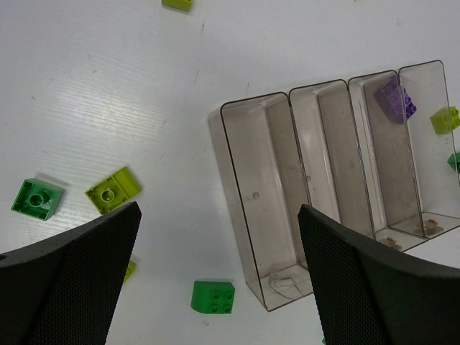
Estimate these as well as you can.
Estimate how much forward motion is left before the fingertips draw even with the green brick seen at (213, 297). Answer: 1.5 centimetres.
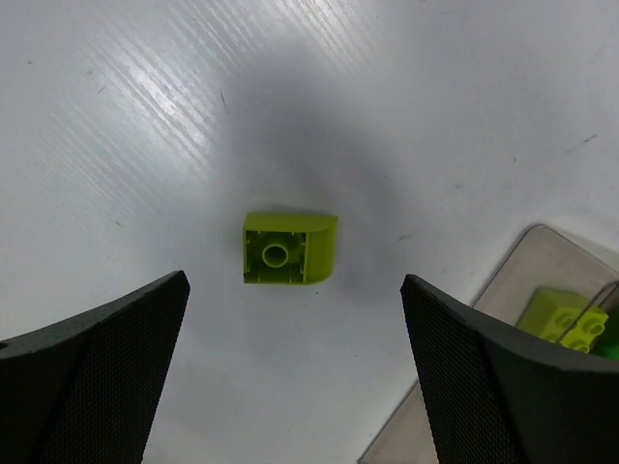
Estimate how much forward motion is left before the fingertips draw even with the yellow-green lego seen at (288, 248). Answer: 3.3 centimetres.
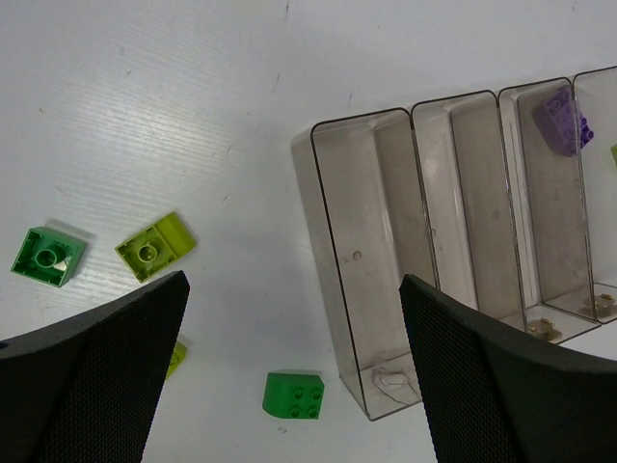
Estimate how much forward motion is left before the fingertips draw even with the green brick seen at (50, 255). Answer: 7.3 centimetres.
